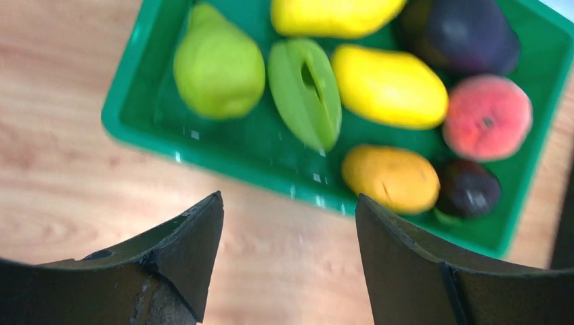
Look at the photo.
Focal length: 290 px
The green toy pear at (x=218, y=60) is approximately 65 millimetres in width.
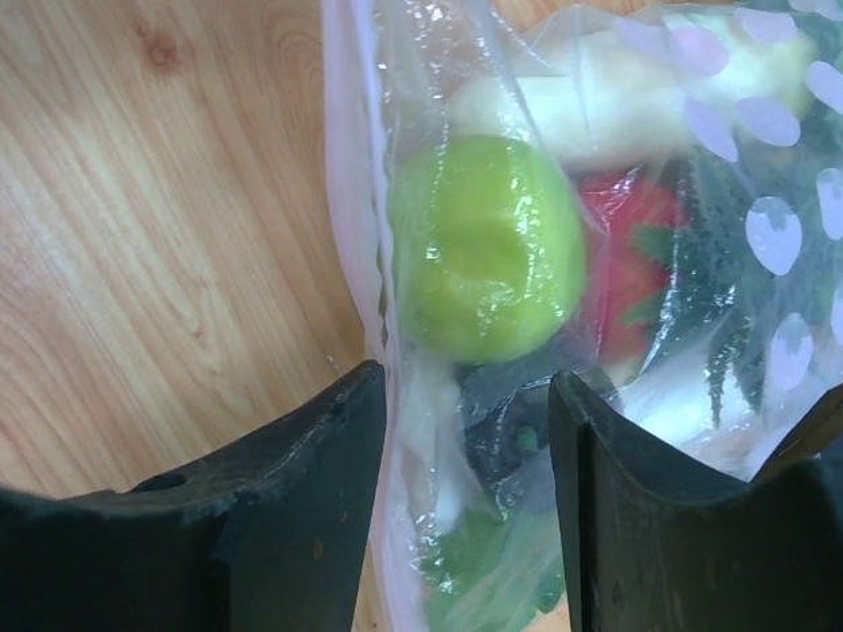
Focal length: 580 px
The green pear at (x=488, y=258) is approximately 56 millimetres in width.
